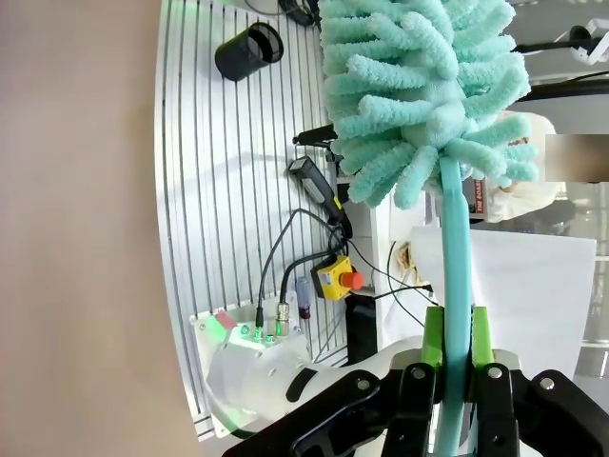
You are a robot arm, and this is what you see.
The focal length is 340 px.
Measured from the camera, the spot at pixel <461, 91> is 5 inches away.
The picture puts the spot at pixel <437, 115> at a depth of 5 inches.
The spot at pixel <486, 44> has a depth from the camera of 5 inches.
